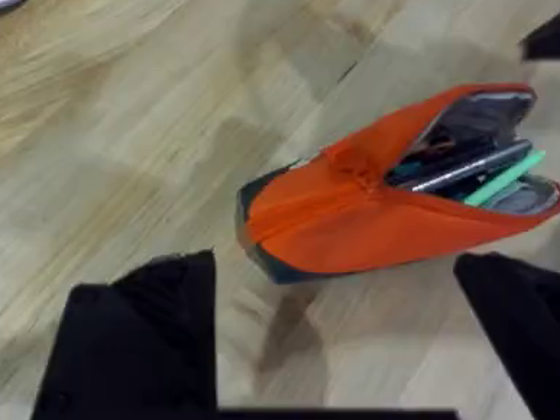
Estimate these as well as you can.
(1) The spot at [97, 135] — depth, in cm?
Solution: The camera is 36.6 centimeters from the spot at [97, 135].
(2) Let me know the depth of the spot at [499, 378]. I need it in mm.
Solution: Close to 419 millimeters.
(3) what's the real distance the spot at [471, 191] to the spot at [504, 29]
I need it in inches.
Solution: About 8.7 inches.
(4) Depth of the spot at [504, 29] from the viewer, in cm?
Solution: The depth is 54.7 centimeters.
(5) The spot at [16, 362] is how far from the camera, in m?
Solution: Close to 0.302 meters.
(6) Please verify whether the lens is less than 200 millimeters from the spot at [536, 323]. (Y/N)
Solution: Y.
